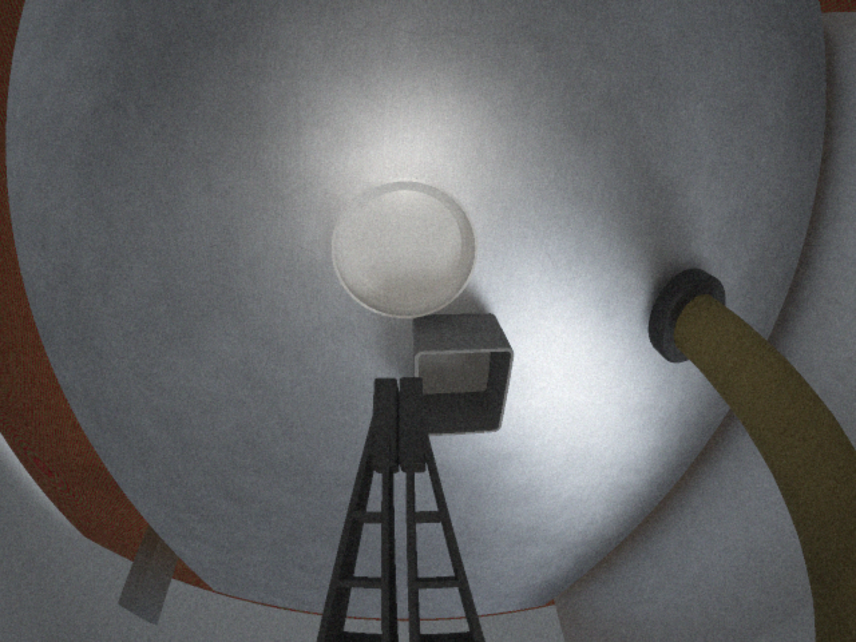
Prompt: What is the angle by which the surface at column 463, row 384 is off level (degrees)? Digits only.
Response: 1

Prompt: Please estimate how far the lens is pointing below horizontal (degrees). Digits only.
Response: 62

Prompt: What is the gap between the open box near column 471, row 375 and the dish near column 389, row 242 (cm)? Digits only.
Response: 0.7

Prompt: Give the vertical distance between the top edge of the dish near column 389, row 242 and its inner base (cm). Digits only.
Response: 1.2

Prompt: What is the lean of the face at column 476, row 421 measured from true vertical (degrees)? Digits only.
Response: 0

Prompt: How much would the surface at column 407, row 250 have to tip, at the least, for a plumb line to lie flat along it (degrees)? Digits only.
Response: 90

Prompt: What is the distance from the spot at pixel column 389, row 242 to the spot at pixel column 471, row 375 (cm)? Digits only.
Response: 12.3

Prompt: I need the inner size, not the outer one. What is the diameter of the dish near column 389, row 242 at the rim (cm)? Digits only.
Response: 8.7

